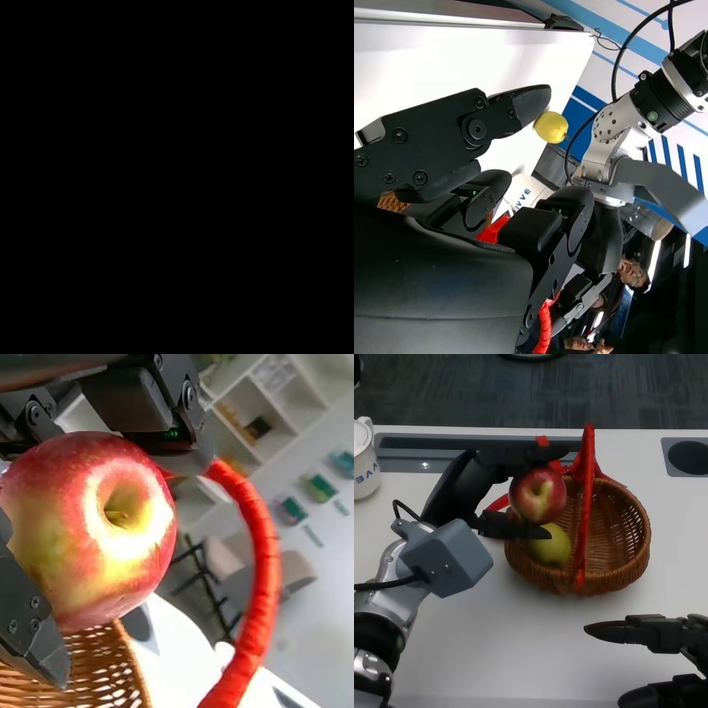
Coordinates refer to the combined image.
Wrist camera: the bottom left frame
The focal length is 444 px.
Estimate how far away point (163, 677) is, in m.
0.470
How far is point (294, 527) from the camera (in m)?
3.341
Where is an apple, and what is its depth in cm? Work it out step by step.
Pixel: (91, 527)
Opposite edges: (44, 443), (142, 601)
Size in the image = √((142 - 44)² + (601 - 443)²) = 186 px
Physical size ≈ 5.7 cm
Distance from the camera = focal length × physical size / size in the image = 444 × 5.7 / 186 = 13.6 cm
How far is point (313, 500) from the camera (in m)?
3.355
